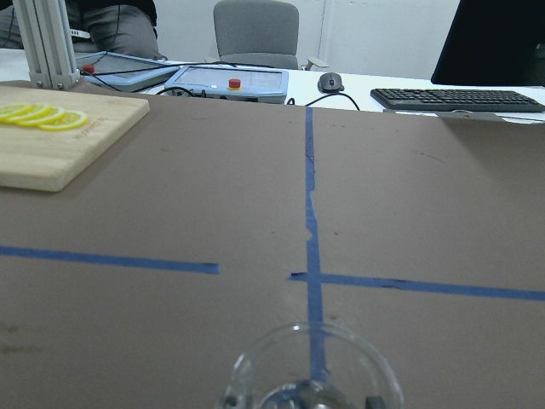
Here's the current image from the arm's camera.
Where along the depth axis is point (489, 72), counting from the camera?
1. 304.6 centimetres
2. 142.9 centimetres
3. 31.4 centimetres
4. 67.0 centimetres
4. 67.0 centimetres
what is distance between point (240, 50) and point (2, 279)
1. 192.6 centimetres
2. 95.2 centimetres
1. 192.6 centimetres
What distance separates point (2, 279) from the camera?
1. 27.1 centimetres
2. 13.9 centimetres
1. 27.1 centimetres
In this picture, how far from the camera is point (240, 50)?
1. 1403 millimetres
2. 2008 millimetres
2. 2008 millimetres
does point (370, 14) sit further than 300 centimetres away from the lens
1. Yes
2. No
2. No
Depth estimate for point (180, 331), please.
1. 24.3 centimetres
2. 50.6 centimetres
1. 24.3 centimetres
